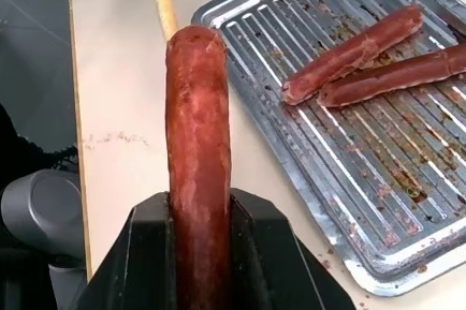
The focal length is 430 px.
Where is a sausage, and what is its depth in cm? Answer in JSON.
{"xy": [352, 55], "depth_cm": 23.6}
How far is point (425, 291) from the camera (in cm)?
19.2
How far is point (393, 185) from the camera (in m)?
0.212
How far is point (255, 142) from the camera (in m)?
0.257
